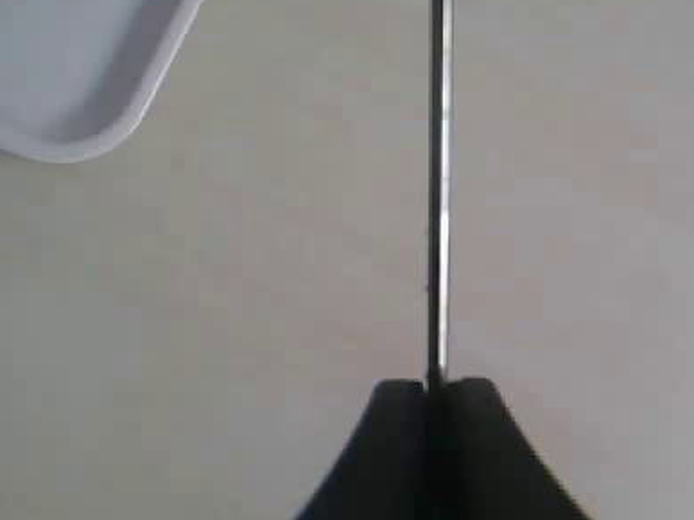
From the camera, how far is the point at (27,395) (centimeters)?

32 cm

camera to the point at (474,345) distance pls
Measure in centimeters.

34 cm

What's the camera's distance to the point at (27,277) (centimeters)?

32 cm

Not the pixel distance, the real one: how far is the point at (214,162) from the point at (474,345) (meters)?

0.12 m

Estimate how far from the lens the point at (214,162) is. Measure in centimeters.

32 cm

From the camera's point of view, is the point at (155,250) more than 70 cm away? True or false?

False

